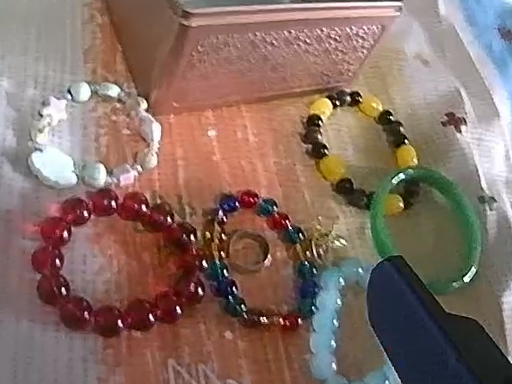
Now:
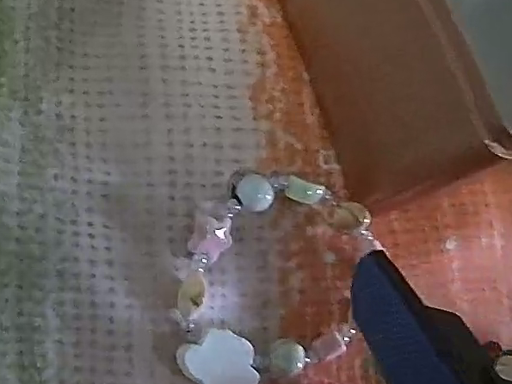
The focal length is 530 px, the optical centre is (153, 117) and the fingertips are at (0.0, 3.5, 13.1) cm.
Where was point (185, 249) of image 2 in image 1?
[39, 114]
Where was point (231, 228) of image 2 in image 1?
[66, 107]
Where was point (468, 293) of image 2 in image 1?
[227, 163]
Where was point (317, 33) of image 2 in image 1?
[125, 25]
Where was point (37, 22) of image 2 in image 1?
out of view
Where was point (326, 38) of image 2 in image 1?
[125, 20]
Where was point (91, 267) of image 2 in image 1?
out of view
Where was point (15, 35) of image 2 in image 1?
out of view
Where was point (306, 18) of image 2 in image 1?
[120, 19]
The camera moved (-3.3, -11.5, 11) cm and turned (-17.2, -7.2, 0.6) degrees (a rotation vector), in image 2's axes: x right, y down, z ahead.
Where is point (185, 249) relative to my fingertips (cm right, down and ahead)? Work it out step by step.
Match in image 1: (39, 114)
Lens distortion: small
Corrected for the turn = (39, 114) rotated by (17.2, 7.2, -0.6) degrees = (103, -48)
Parallax in y = -48 - 249 = -297 px
Pixels from centre = -48 - 117 = -165 px
Depth = (focal length × move down - pixels from centre × move ahead) / parallax = (530 × (-11.5) - (-165) × 11) / (-297) = (-6095 - (-1815)) / (-297) = -4280 / (-297) = 14.4 cm
Right of the camera = (x - centre x) × depth / focal length = (185 - 153) × 14.4 / 530 = 0.9 cm
Down from the camera = (y - centre y) × depth / focal length = (249 - 117) × 14.4 / 530 = 3.6 cm
Offset = (right, down, depth) - fingertips = (0.9, 3.6, 14.4) - (0.0, 3.5, 13.1) = (0.9, 0.1, 1.3) cm
Between the fingers? maybe
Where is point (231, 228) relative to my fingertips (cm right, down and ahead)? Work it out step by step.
Match in image 1: (66, 107)
Lens distortion: small
Corrected for the turn = (66, 107) rotated by (17.2, 7.2, -0.6) degrees = (130, -56)
Parallax in y = -56 - 228 = -284 px
Pixels from centre = -56 - 117 = -173 px
Depth = (focal length × move down - pixels from centre × move ahead) / parallax = (530 × (-11.5) - (-173) × 11) / (-284) = (-6095 - (-1903)) / (-284) = -4192 / (-284) = 14.8 cm
Right of the camera ≈ 2.3 cm
Down from the camera ≈ 3.2 cm
Offset = (right, down, depth) - fingertips = (2.3, 3.2, 14.8) - (0.0, 3.5, 13.1) = (2.3, -0.3, 1.7) cm
Between the fingers? no
